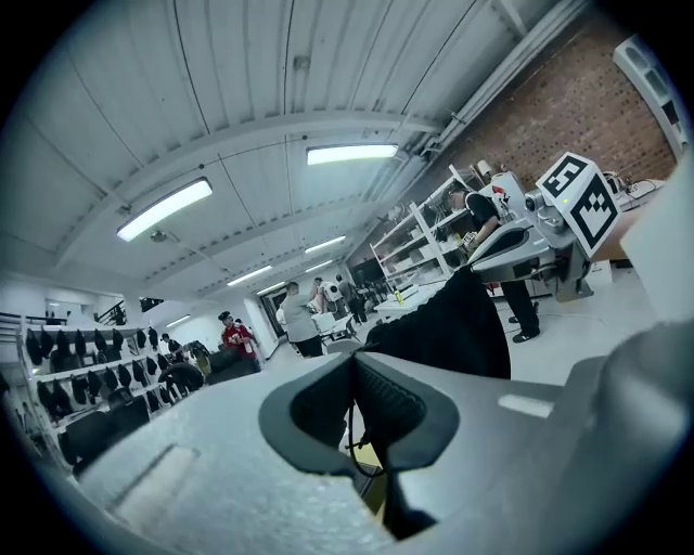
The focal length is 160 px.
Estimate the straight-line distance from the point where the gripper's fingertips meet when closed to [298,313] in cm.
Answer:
249.9

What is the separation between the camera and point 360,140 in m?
1.857

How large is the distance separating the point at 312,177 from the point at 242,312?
4.310 m

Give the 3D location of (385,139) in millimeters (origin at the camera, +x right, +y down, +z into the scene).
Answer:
(525, -1935, 1965)

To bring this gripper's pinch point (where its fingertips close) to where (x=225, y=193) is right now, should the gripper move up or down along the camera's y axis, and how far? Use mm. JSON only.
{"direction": "up", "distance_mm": 1061}

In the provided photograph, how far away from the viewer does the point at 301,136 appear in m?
1.470

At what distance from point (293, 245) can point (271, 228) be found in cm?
151.3

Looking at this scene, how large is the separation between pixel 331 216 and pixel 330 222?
31.8 centimetres

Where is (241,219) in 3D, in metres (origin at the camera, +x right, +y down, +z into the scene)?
(-1.765, -0.863, 2.328)

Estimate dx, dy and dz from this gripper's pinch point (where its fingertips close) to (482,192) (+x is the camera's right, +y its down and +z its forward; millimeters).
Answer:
(1598, -1022, 1434)

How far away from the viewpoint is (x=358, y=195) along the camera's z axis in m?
3.364

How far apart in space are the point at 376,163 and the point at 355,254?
9.500 ft

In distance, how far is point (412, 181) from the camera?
9.765 ft

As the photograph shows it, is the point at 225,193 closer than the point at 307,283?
Yes

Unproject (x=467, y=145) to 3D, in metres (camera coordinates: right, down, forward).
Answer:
(1.814, -1.940, 1.795)

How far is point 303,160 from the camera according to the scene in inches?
72.58

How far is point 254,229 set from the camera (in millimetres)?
2712

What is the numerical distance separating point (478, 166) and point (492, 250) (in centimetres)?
246.7

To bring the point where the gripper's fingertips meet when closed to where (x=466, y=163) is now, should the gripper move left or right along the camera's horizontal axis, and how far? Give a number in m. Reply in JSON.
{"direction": "right", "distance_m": 1.830}

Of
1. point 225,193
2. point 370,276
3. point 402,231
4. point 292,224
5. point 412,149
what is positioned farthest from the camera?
point 370,276

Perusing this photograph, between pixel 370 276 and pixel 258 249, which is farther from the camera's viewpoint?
pixel 370 276

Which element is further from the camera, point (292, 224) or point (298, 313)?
point (292, 224)

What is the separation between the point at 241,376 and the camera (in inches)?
49.64

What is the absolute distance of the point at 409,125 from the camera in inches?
63.44

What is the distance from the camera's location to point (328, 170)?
7.333 feet

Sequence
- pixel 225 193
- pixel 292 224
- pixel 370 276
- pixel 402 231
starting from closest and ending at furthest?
1. pixel 225 193
2. pixel 292 224
3. pixel 402 231
4. pixel 370 276

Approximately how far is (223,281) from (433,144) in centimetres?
566.8
